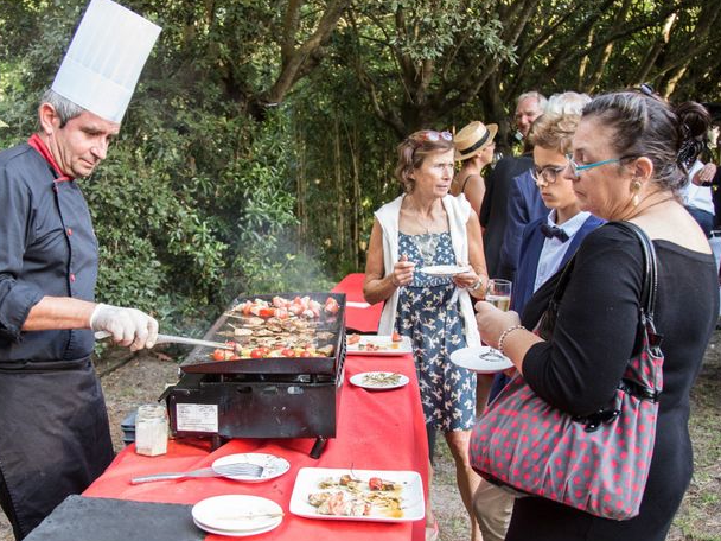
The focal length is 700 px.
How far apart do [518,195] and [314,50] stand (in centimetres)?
295

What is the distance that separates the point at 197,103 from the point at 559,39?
6.23 metres

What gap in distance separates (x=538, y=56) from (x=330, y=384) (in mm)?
9129

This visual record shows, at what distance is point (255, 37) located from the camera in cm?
604

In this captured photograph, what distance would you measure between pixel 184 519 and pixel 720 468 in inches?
162

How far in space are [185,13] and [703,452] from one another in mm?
5118

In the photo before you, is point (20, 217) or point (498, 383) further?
point (498, 383)

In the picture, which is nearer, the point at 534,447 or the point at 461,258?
the point at 534,447

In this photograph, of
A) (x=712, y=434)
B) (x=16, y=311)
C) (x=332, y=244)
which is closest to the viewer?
(x=16, y=311)

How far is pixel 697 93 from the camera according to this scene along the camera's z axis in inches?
483

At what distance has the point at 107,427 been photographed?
264cm

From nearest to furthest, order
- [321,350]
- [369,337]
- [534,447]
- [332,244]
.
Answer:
1. [534,447]
2. [321,350]
3. [369,337]
4. [332,244]

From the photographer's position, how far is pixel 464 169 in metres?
5.28

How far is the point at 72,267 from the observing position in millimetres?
2364

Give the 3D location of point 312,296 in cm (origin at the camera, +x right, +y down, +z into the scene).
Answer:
(-23, 12, 336)

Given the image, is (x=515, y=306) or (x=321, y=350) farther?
(x=515, y=306)

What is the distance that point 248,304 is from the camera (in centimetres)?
321

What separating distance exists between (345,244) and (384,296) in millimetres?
5812

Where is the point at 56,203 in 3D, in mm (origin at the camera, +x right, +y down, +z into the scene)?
(-1002, -221, 2316)

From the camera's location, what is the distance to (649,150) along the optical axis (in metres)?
1.68

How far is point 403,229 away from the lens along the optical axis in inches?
145

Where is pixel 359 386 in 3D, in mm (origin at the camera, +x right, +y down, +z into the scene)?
(-2, 463, 2803)

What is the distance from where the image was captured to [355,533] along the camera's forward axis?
1736 millimetres
